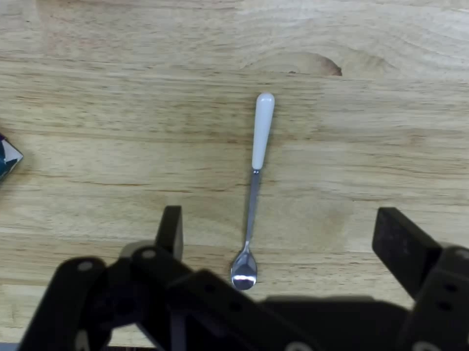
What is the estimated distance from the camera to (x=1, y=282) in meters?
0.320

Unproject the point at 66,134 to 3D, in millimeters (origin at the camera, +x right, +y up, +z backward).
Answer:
(-133, 33, -277)

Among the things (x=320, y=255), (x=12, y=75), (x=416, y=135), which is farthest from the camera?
(x=320, y=255)

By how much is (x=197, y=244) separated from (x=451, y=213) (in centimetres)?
22.5

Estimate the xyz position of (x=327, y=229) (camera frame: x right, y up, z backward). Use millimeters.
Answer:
(82, -47, -322)

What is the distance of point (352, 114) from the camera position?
0.288 metres

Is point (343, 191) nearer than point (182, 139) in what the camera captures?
No

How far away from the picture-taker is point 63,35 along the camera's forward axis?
0.828 ft

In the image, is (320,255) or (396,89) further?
(320,255)

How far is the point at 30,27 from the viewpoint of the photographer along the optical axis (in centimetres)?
24.9

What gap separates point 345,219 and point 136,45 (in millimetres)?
224

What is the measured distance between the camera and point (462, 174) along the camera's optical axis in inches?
12.30

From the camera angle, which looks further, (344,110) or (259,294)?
(259,294)

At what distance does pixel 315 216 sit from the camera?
1.041 feet

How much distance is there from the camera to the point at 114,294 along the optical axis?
0.109 metres

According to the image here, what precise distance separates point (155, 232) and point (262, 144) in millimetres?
122

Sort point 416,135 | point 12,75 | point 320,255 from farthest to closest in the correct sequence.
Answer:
1. point 320,255
2. point 416,135
3. point 12,75

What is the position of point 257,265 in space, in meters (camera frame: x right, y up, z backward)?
(0.021, -0.084, -0.331)

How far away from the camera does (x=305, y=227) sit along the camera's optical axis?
320mm

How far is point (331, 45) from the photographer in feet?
0.882

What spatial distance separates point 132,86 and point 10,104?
0.313 feet

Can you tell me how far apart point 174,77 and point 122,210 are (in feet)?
0.397

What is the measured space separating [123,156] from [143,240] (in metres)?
0.078
